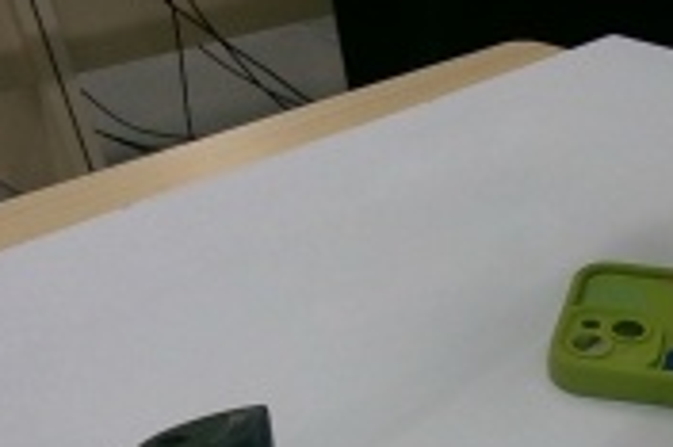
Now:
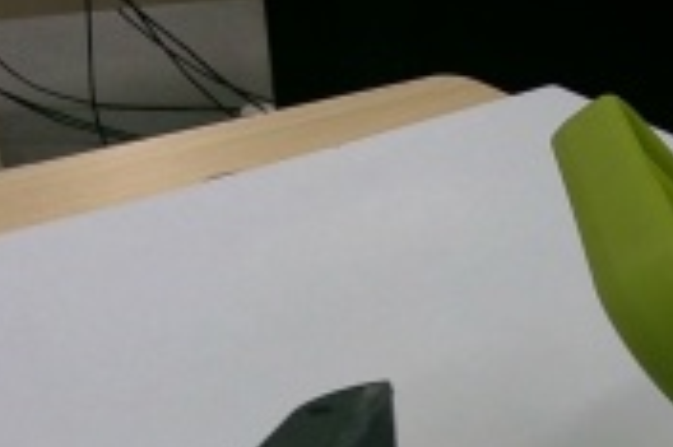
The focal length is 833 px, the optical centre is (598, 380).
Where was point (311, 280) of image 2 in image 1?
[420, 202]
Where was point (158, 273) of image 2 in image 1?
[296, 207]
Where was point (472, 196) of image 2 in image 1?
[548, 129]
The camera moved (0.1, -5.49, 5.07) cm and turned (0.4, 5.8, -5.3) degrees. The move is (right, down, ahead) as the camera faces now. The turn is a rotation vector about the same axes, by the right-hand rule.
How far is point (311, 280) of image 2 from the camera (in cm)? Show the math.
Same point in image 1: (420, 202)
Lens distortion: small
Corrected for the turn = (420, 202) rotated by (-0.4, -5.8, 5.3) degrees = (348, 183)
Disparity in y = 183 − 280 = -97 px
Pixels from centre = 183 − 380 = -197 px
Depth = (focal length × move down − pixels from centre × move ahead) ÷ disparity = (833 × (-5.49) − (-197) × 5.07) ÷ (-97) = (-4573.17 − (-998.79)) ÷ (-97) = -3574.38 ÷ (-97) = 36.8 cm
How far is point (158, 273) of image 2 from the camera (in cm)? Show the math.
Same point in image 1: (296, 207)
Lens distortion: small
Corrected for the turn = (296, 207) rotated by (-0.4, -5.8, 5.3) degrees = (215, 174)
Disparity in y = 174 − 273 = -99 px
Pixels from centre = 174 − 380 = -206 px
Depth = (focal length × move down − pixels from centre × move ahead) ÷ disparity = (833 × (-5.49) − (-206) × 5.07) ÷ (-99) = (-4573.17 − (-1044.42)) ÷ (-99) = -3528.75 ÷ (-99) = 35.6 cm
